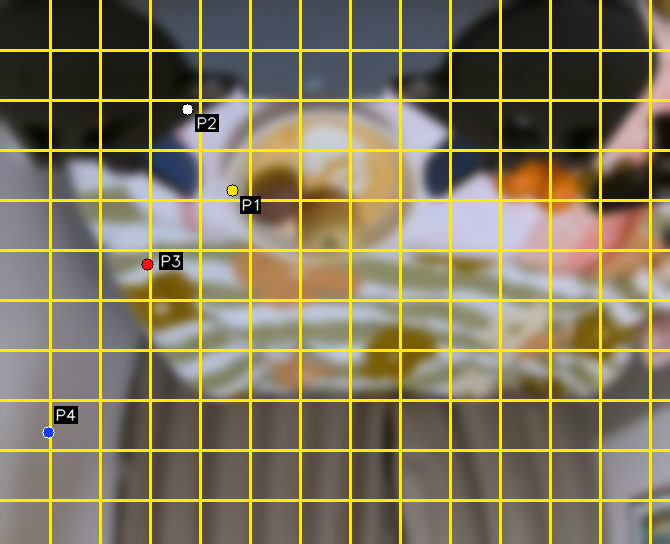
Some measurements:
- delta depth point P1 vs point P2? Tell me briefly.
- That's about 28.4 centimetres.
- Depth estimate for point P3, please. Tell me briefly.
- 68.5 centimetres or so.
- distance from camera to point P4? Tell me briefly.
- It's 62.5 centimetres away.
